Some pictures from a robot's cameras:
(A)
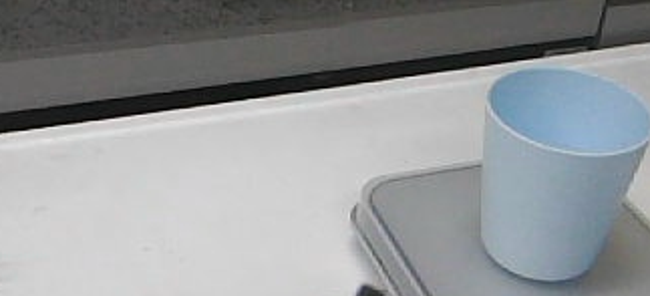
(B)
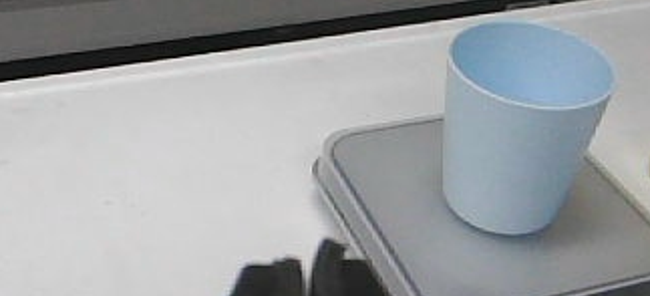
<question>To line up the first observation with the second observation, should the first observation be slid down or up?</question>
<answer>Up.</answer>
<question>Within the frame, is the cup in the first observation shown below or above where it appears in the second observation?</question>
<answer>Below.</answer>
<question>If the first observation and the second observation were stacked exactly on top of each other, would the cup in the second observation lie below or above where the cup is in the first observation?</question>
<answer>Above.</answer>
